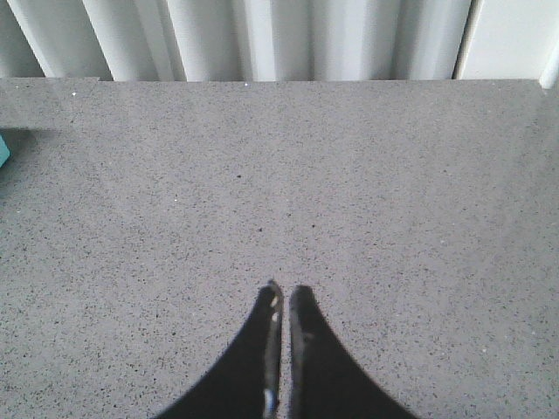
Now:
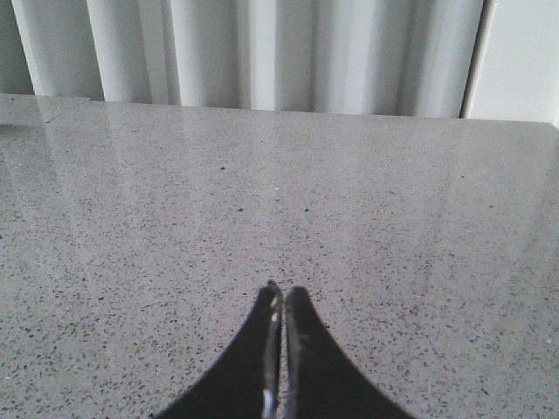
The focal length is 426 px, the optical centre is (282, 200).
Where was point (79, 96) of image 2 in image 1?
[88, 76]
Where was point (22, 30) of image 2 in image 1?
[20, 19]
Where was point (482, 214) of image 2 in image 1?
[455, 219]
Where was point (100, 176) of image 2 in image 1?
[138, 196]
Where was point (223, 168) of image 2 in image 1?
[239, 175]
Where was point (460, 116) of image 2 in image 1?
[453, 75]
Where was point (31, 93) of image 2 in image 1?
[42, 75]
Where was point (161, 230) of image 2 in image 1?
[202, 258]
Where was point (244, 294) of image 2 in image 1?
hidden
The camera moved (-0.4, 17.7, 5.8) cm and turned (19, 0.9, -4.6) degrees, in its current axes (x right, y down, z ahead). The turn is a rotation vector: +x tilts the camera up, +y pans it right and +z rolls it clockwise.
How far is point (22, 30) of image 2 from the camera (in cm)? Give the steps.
Match in image 1: (20, 19)
Lens distortion: small
With the camera's turn undone = (20, 19) rotated by (-19, -0.9, 4.6) degrees = (42, 150)
Parallax in y = 150 - 30 = 120 px
Pixels from centre = 150 - 200 = -50 px
Depth = (focal length * move down - pixels from centre * move ahead) / parallax = (426 * 17.7 - (-50) * 5.8) / 120 = (7540.2 - (-290)) / 120 = 7830.2 / 120 = 65.3 cm
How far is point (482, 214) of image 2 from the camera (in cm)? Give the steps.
Match in image 1: (455, 219)
Lens distortion: small
With the camera's turn undone = (455, 219) rotated by (-19, -0.9, 4.6) degrees = (452, 383)
Parallax in y = 383 - 214 = 169 px
Pixels from centre = 383 - 200 = 183 px
Depth = (focal length * move down - pixels from centre * move ahead) / parallax = (426 * 17.7 - 183 * 5.8) / 169 = (7540.2 - 1061.4) / 169 = 6478.8 / 169 = 38.3 cm
